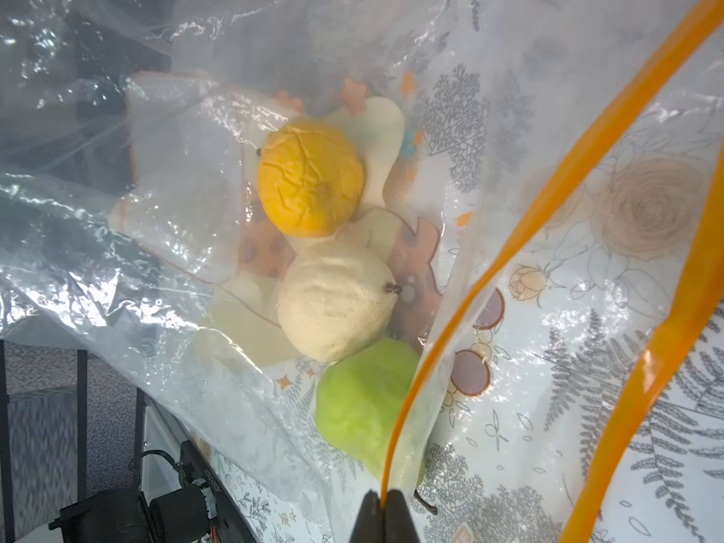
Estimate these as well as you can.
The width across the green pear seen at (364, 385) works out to 5 cm.
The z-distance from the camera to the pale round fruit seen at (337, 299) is 20 cm.
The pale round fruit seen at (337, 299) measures 6 cm across.
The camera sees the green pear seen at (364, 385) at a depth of 19 cm.
